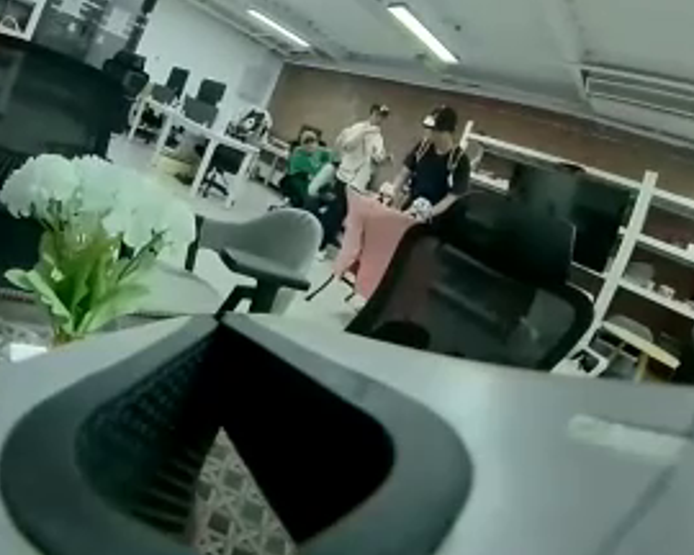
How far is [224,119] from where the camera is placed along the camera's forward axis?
12.612 feet

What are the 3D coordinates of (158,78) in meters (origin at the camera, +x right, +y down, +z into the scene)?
(-2.003, -2.119, 3.486)

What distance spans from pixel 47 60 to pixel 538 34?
400.6cm

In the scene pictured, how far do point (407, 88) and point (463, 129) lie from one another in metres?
0.87

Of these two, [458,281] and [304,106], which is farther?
[304,106]

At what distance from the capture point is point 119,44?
3.26 meters

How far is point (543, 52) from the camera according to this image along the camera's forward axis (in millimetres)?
3552

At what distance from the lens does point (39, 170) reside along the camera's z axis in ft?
0.64

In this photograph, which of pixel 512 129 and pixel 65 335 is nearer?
pixel 65 335

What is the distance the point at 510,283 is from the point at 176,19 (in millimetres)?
4256

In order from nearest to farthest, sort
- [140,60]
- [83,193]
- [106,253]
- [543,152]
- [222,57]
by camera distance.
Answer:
[83,193] → [106,253] → [140,60] → [222,57] → [543,152]

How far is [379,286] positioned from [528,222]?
0.41 m

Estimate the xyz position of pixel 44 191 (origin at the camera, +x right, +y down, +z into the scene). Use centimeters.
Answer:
(-19.5, -4.4, 20.0)

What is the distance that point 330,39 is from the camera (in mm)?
4511

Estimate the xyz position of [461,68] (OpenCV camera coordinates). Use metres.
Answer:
(1.593, -2.481, 4.585)

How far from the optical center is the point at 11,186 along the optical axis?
20.2cm

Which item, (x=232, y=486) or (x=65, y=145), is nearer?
(x=232, y=486)

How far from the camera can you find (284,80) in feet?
14.01

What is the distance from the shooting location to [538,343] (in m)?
0.92

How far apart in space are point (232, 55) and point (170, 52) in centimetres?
74.2

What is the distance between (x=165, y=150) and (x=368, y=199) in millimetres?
2788

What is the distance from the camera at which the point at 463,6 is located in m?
3.20

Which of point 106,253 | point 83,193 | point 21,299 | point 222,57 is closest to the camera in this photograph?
point 83,193
